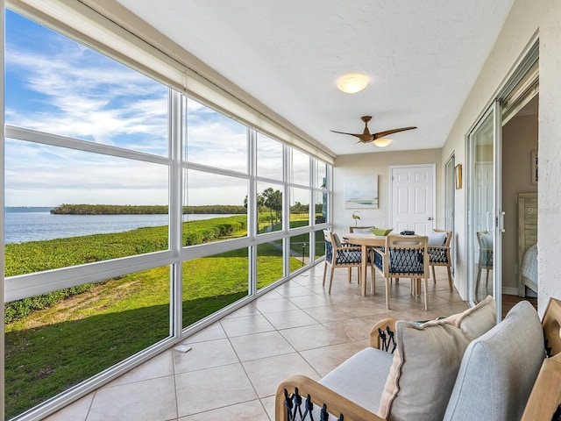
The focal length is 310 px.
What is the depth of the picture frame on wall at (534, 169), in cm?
369.3
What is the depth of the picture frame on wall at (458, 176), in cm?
403.9
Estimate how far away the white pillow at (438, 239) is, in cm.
414.8
